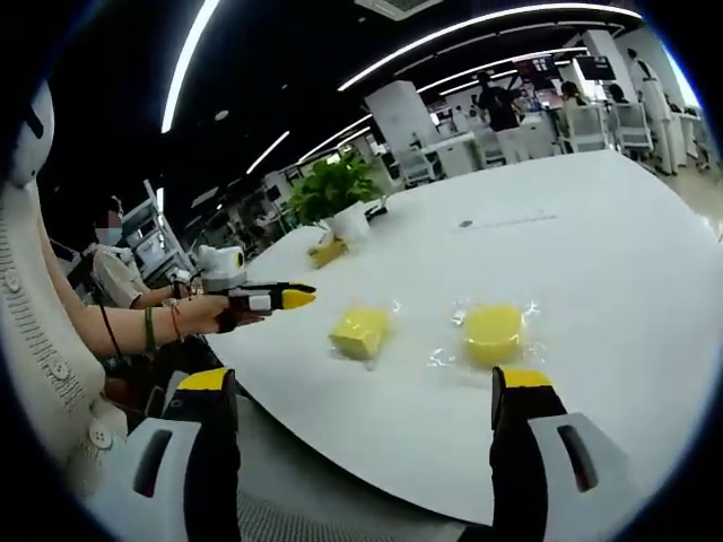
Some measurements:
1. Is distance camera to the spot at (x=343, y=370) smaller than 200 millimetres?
nope
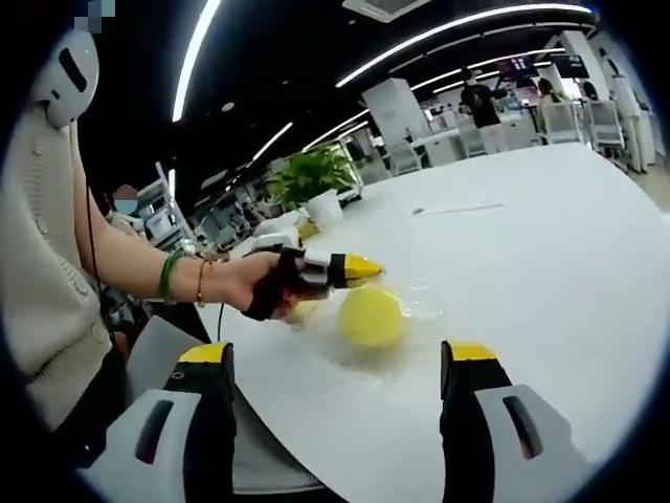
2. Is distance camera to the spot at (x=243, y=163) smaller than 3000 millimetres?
nope
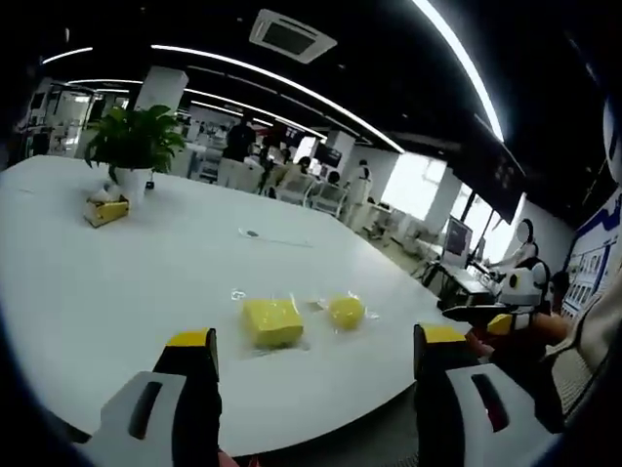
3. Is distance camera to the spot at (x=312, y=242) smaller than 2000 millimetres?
yep
